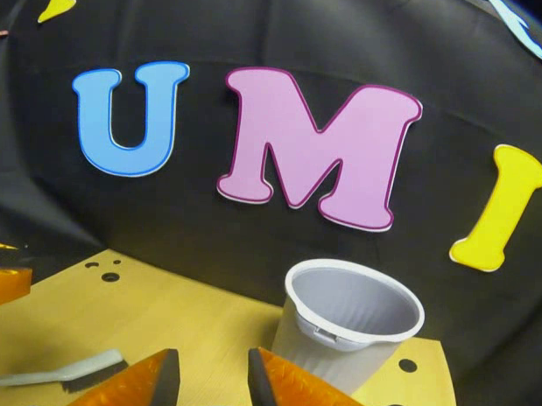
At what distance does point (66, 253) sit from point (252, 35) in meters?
0.93

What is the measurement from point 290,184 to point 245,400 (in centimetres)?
46.0

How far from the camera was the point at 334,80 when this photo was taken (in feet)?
1.44

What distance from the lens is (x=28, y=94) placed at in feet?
1.89

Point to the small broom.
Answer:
(63,370)

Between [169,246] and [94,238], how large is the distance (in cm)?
30.4

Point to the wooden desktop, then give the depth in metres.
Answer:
(176, 314), 0.566 metres

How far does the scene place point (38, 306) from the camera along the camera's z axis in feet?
1.49

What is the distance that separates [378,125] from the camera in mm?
449

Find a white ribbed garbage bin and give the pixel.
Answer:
(348, 322)

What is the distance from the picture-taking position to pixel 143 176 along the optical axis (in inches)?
24.43

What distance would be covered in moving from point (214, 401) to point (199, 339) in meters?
0.17

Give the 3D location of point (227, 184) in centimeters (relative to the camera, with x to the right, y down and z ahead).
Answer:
(-9.0, -4.5, 57.7)

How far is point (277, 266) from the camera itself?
24.89 inches

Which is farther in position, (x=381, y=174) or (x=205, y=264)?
(x=205, y=264)

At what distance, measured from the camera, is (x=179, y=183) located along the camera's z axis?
60.4 centimetres

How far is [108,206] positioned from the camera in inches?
27.21

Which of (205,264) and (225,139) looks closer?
(225,139)

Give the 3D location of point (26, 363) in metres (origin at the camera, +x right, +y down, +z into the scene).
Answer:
(-0.441, 0.335, 0.284)
